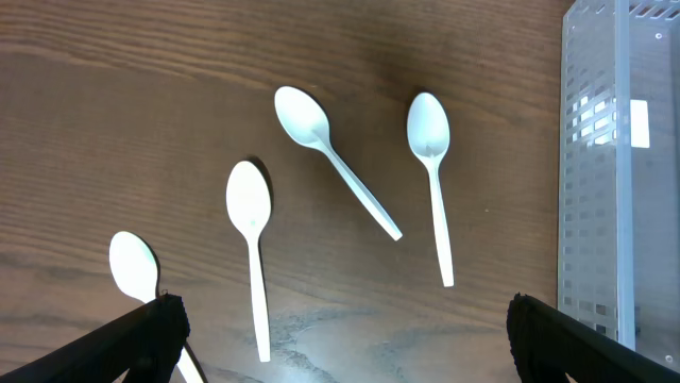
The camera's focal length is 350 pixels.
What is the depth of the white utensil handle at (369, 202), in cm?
31.0
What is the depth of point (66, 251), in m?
0.305
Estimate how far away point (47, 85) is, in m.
0.332
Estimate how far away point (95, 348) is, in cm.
6.4
